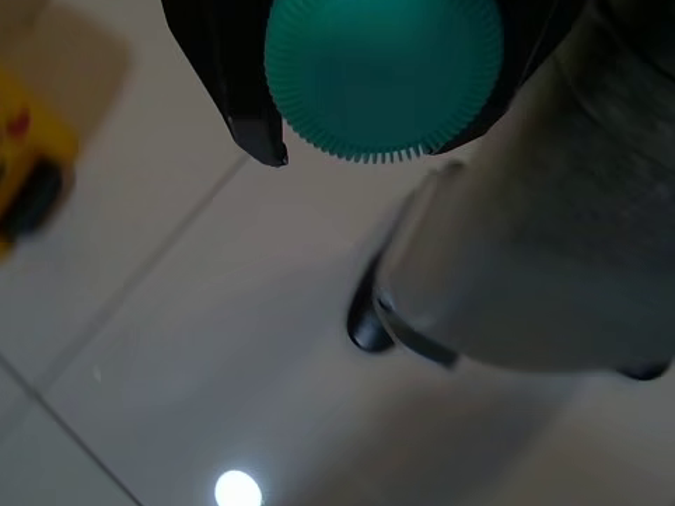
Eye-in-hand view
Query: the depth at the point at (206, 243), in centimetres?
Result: 59.1 cm
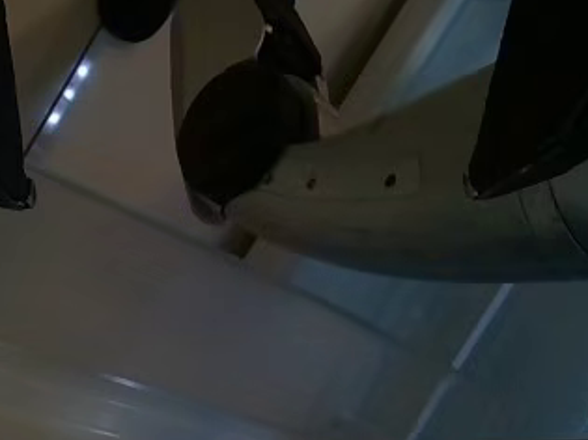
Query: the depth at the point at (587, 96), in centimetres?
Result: 9.2 cm
